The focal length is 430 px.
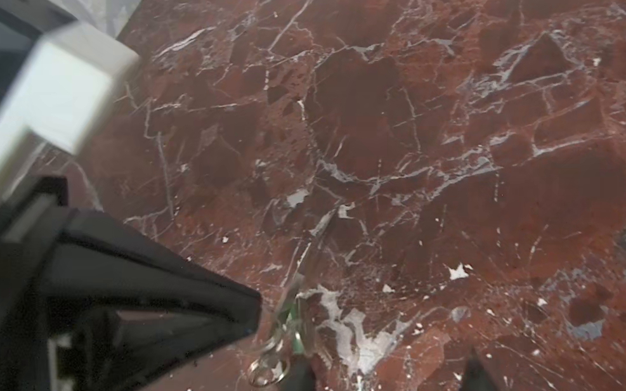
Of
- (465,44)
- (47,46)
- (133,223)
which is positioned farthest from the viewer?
(133,223)

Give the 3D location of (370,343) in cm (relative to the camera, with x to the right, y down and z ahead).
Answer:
(3.9, 8.7, 28.8)

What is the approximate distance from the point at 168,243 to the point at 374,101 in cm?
24.1

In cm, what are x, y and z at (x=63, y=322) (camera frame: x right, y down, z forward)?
(-8.2, 3.9, 16.8)

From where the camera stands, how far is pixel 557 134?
261 millimetres

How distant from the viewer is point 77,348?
179mm

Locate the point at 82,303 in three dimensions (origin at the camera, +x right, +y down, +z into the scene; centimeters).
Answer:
(-7.6, 3.2, 16.7)

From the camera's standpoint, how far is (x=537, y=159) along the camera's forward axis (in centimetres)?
26.3

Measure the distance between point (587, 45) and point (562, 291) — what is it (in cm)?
16.4

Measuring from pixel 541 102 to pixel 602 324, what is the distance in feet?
0.456

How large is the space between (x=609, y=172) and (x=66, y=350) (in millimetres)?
276

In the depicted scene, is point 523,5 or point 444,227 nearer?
point 444,227

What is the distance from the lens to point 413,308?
10.98 inches

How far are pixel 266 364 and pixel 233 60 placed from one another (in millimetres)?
339

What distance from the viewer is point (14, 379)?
0.170 metres

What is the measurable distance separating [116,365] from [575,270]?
8.96 inches

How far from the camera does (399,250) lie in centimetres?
30.0

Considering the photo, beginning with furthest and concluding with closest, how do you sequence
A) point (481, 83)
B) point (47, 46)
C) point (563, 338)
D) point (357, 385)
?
point (481, 83) > point (357, 385) > point (563, 338) > point (47, 46)

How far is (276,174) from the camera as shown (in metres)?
0.405

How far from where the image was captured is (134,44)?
730 mm

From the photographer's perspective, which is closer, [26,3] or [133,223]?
[26,3]

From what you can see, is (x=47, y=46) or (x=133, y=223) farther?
(x=133, y=223)

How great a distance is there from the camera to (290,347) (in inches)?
12.76
